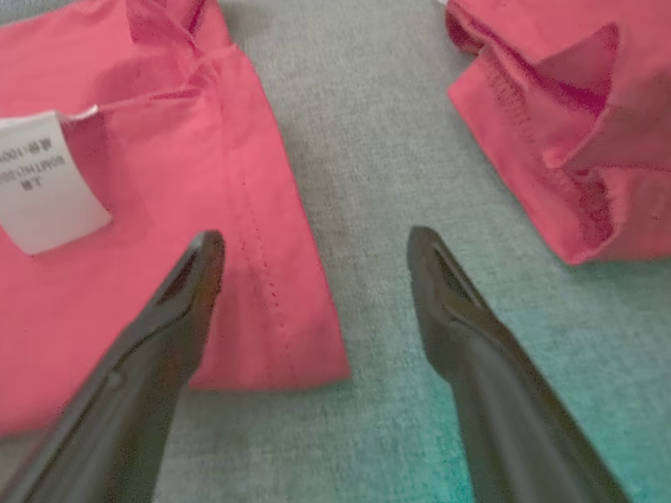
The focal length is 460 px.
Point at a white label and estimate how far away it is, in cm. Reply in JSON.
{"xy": [28, 177], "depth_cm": 11.3}
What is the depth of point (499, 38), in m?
0.12
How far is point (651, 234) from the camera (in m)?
0.10
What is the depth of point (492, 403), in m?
0.07
